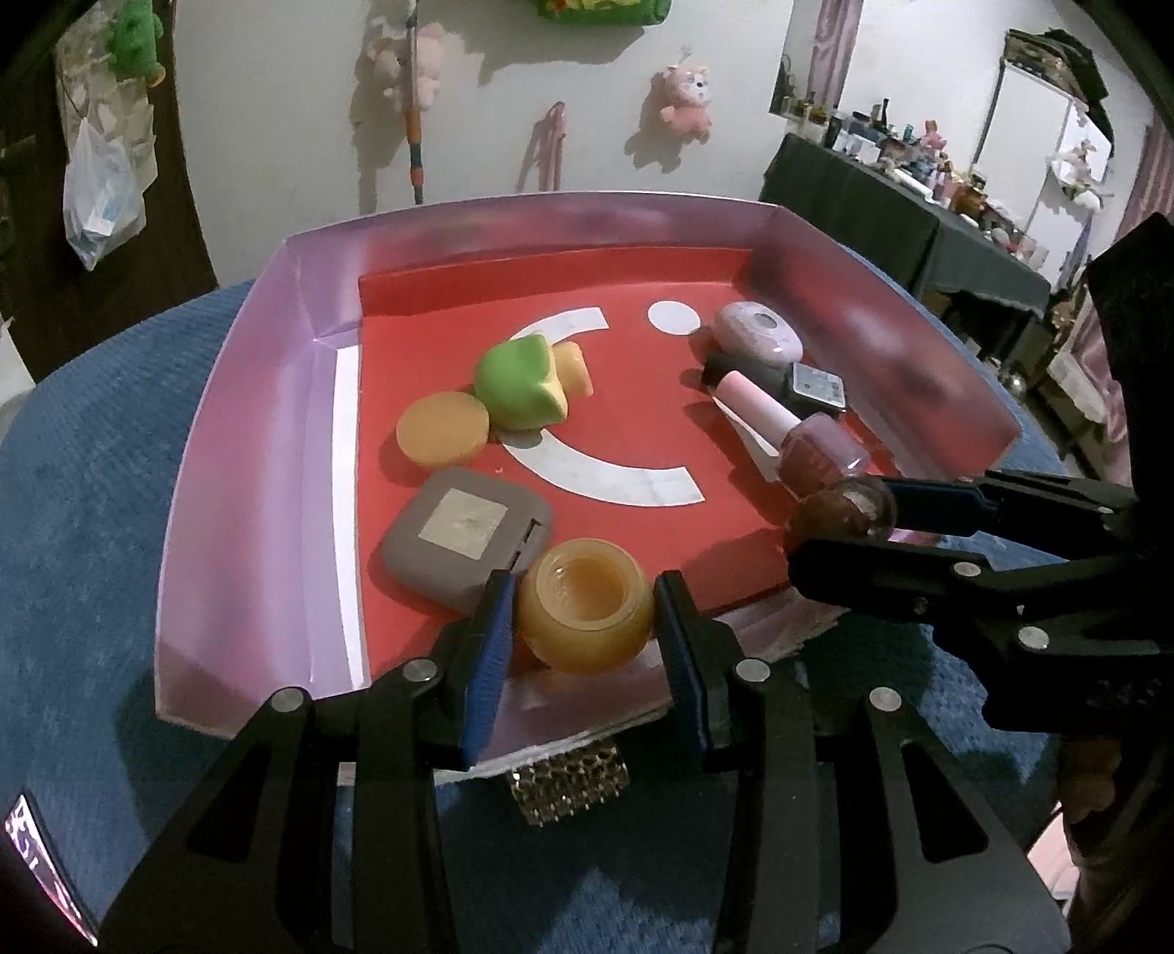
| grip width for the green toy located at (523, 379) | 2in |
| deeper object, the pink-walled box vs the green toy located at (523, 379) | the green toy |
